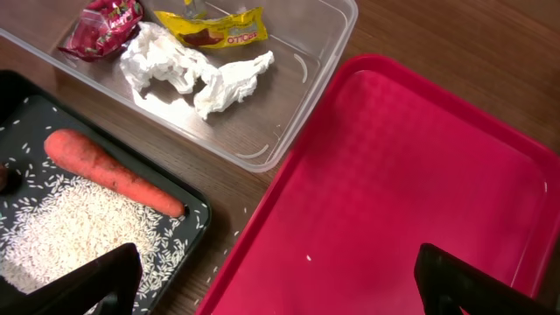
the black tray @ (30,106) depth value - 12.4 in.
the black tray left-right relation to gripper - Left.
the carrot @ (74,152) forward offset from fingertips along the gripper's pointing direction - 7.0 in.
